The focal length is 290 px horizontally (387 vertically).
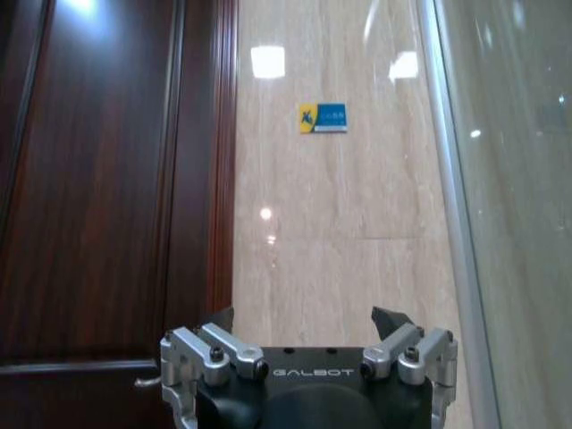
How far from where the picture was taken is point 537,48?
534mm

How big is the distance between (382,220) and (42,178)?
892mm

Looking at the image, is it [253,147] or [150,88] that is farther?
[150,88]

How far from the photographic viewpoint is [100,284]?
2.370ft

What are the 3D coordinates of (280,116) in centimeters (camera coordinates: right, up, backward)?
(-2.1, 19.4, -74.5)

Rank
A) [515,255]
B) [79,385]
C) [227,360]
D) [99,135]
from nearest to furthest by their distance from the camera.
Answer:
[227,360] → [515,255] → [79,385] → [99,135]

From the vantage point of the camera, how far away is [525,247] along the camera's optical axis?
530 mm

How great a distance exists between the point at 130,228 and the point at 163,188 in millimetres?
113

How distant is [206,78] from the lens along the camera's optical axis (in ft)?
2.838

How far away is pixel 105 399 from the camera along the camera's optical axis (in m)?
0.658

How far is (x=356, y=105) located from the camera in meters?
0.766

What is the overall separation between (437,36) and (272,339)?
0.728 m

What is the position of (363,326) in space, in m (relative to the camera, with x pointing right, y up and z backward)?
(0.162, -0.176, -0.631)

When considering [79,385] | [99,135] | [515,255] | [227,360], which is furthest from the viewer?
[99,135]

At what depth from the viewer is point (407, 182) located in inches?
28.57

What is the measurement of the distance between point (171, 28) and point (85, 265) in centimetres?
58.0

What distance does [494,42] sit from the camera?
0.621 metres

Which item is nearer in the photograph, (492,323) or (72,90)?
(492,323)

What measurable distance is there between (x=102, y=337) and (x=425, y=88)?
95.4 centimetres

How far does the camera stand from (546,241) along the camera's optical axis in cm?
51.1

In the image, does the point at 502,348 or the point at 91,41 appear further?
the point at 91,41

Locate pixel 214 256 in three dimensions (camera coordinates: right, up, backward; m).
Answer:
(-0.162, -0.063, -0.638)

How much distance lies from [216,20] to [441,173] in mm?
667
